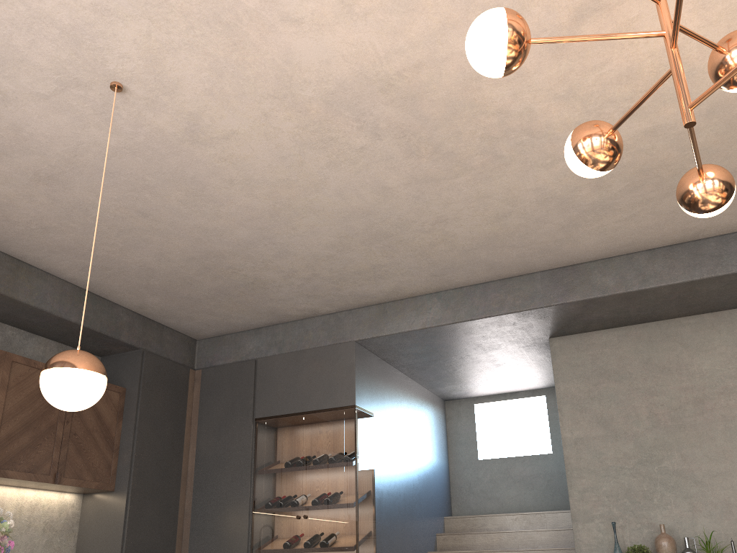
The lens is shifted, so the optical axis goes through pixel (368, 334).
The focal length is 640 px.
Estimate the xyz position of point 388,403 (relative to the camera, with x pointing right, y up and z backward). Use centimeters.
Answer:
(18, -64, -590)

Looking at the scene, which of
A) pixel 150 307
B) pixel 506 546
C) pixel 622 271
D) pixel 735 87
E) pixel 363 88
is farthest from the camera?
pixel 506 546

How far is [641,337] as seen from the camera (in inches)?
203

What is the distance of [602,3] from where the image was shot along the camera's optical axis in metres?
2.58

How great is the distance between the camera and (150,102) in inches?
121

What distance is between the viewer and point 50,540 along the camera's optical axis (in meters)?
4.96

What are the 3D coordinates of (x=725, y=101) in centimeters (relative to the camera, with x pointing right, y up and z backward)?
(177, 115, -315)

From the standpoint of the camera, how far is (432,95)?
10.0 feet

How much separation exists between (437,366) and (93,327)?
3.10 metres

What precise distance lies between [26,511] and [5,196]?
95.7 inches

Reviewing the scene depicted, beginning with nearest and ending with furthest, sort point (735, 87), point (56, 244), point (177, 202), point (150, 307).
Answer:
point (735, 87), point (177, 202), point (56, 244), point (150, 307)

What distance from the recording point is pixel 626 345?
5.20 meters

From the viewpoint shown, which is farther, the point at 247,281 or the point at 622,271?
the point at 247,281

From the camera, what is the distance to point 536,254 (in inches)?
183

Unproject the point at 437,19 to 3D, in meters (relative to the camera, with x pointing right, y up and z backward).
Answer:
(0.28, 1.31, -2.63)

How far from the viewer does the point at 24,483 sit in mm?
4612

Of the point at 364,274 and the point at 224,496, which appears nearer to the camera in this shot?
the point at 364,274

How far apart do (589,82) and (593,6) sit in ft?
1.48

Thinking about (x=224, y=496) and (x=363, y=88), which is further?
(x=224, y=496)

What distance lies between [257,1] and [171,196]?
1577mm

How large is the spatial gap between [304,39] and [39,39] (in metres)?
1.12

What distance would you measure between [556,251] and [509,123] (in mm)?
1572

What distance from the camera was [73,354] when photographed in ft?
7.90
